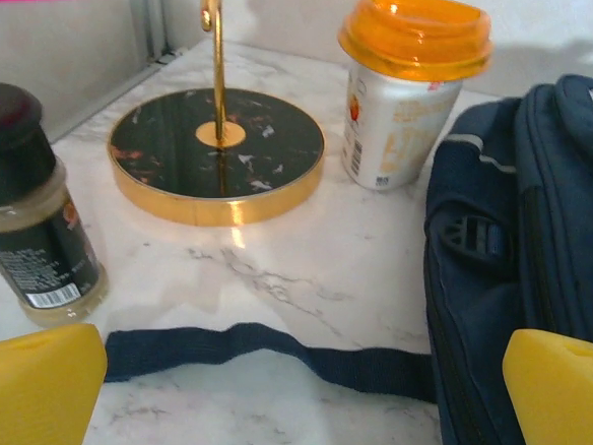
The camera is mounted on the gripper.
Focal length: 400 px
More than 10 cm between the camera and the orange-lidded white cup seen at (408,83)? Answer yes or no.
Yes.

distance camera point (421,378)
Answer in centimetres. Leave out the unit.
18.4

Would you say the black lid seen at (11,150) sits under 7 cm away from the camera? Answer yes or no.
No.

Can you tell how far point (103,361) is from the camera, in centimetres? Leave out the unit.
9.6

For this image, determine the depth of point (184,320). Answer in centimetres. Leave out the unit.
19.8

